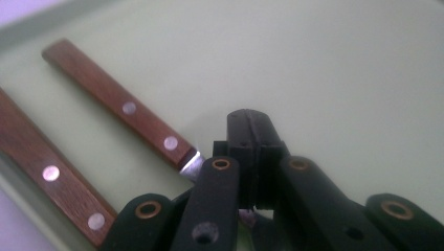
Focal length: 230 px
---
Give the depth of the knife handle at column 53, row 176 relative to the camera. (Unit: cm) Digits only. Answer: 9.1
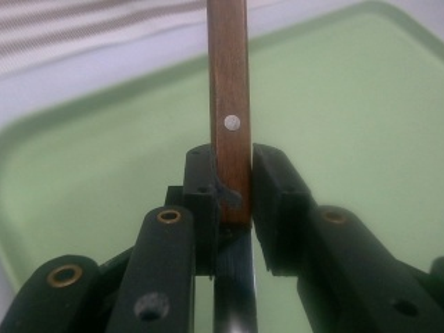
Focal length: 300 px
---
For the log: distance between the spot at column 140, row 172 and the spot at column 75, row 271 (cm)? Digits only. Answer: 9.9
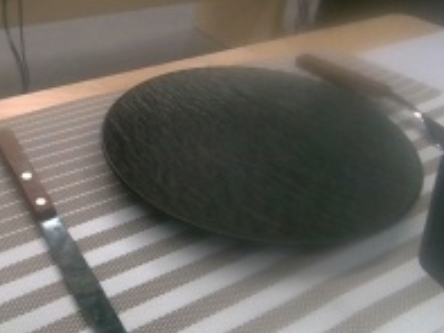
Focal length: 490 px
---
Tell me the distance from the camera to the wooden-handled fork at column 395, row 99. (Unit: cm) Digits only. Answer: 45.4
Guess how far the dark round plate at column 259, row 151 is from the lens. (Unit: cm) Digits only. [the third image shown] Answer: 35.6
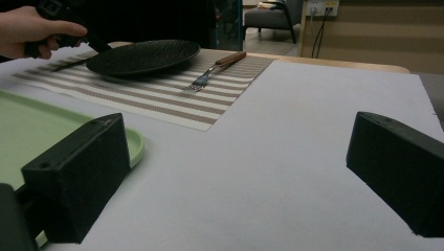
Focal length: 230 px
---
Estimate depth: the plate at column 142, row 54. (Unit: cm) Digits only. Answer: 46.9
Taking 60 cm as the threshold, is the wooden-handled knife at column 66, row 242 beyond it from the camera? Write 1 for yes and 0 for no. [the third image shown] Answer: 0
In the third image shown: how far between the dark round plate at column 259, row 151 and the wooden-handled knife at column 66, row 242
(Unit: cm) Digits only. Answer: 15.4
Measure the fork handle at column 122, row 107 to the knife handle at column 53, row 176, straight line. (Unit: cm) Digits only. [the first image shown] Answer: 4.2
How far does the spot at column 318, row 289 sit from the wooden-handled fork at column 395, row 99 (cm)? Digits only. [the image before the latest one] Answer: 24.0
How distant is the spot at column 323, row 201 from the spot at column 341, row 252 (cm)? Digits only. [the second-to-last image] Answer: 3.6
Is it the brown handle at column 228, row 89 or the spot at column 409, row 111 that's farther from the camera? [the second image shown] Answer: spot at column 409, row 111
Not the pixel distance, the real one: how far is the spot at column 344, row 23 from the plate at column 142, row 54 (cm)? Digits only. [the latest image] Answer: 128.9
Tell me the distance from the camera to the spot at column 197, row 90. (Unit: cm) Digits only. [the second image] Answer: 19.4
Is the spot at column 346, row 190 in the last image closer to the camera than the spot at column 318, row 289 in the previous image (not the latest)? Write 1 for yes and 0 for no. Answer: 1
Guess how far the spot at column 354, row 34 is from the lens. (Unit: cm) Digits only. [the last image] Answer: 130.9
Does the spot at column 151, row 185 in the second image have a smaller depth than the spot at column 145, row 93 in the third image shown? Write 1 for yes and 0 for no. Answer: 1
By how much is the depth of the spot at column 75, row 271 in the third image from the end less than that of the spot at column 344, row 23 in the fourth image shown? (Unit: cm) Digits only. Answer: 125.0
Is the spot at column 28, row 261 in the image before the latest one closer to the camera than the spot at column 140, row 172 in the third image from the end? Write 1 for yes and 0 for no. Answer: 0
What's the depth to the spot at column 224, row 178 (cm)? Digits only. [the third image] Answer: 32.4
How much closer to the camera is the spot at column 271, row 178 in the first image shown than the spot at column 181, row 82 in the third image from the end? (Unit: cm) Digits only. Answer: 11.1
